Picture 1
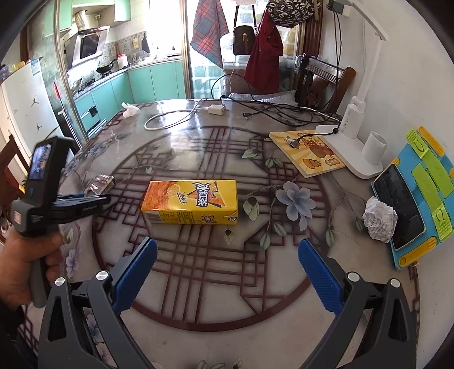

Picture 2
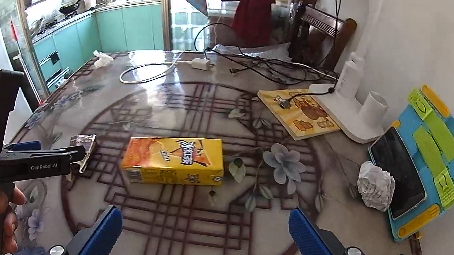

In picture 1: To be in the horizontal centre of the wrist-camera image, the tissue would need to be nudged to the right.
